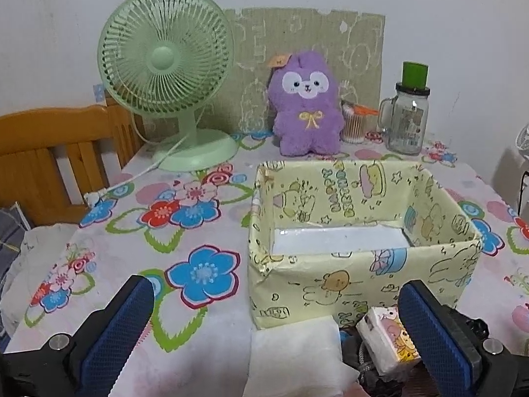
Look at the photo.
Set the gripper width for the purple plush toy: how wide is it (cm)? 12.5 cm
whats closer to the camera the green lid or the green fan The green fan
